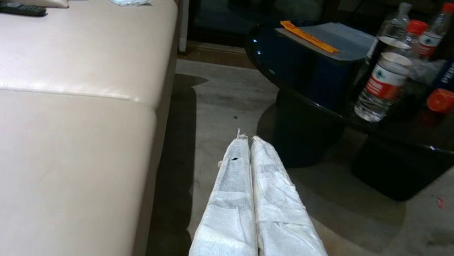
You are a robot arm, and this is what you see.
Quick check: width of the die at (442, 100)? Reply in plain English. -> The width of the die at (442, 100) is 6.4 centimeters.
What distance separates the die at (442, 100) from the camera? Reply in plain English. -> In this image, the depth of the die at (442, 100) is roughly 74.5 centimeters.
